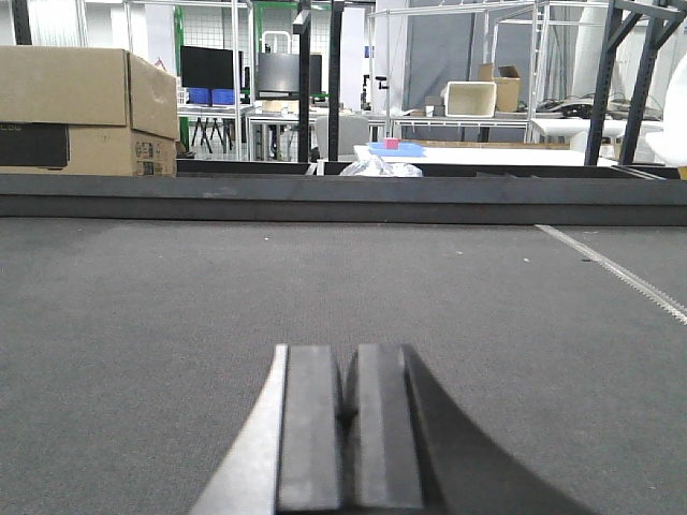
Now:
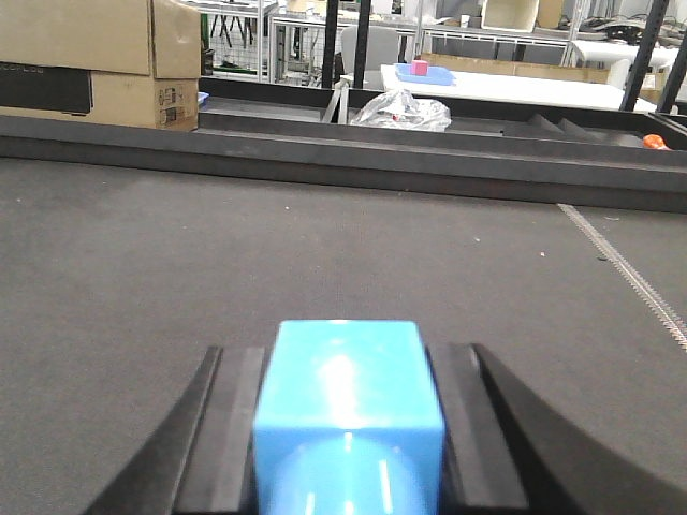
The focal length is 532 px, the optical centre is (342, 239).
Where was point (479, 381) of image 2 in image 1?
on the gripper
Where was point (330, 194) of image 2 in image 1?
[309, 228]
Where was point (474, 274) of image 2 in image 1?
[460, 277]
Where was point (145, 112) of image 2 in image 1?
[122, 162]
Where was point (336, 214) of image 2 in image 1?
[316, 241]
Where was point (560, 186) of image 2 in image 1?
[536, 206]
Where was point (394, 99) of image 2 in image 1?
[368, 164]
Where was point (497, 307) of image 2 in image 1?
[486, 300]
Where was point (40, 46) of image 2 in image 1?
[18, 104]
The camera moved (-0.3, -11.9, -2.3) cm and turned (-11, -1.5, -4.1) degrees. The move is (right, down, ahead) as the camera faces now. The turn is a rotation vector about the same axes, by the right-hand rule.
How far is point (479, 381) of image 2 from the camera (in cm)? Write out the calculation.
Match in image 1: it moves with the camera, so can't triangulate
Depth by eye: about 9.6 cm
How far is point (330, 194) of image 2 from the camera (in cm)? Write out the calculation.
Match in image 1: (309, 228)
Lens distortion: small
Corrected for the turn = (309, 228) rotated by (11, 1.5, 4.1) degrees = (327, 122)
Disparity in y = 122 - 194 = -72 px
Pixels from centre = 122 - 239 = -117 px
Depth = (focal length * move down - pixels from centre * move ahead) / disparity = (532 * (-11.9) - (-117) * (-2.3)) / (-72) = (-6330.8 - 269.1) / (-72) = -6599.9 / (-72) = 91.7 cm
